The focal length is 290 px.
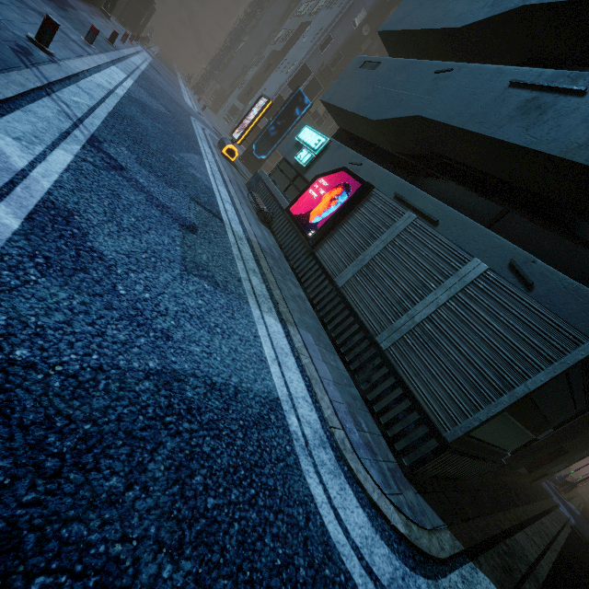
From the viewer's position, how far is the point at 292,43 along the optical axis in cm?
2875

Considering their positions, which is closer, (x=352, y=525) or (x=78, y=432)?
(x=78, y=432)

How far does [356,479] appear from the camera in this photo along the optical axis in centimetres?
346

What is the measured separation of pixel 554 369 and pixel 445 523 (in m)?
2.63

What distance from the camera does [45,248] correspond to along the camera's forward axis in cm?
249

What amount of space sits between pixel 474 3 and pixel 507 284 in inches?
336

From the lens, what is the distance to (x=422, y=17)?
9.28m

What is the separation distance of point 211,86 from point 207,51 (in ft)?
62.8

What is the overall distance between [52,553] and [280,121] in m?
20.4

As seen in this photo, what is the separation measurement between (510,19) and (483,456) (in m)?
9.82

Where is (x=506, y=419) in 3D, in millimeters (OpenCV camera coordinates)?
(3253, 1912, 4516)

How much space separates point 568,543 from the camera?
9805 millimetres

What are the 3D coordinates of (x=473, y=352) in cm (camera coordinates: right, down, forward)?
(266, 87, 438)

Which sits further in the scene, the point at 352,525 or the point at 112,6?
the point at 112,6

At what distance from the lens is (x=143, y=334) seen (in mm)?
2609

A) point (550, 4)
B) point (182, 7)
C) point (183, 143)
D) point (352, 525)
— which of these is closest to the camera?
point (352, 525)

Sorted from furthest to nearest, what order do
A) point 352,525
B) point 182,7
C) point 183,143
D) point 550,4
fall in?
point 182,7, point 183,143, point 550,4, point 352,525

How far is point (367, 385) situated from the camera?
5262mm

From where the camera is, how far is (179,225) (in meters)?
4.85

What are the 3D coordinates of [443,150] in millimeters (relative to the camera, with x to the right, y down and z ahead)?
(3974, -3851, 7875)

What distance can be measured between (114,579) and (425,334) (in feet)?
15.6

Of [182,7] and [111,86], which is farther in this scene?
[182,7]

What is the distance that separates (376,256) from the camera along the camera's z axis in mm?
6367
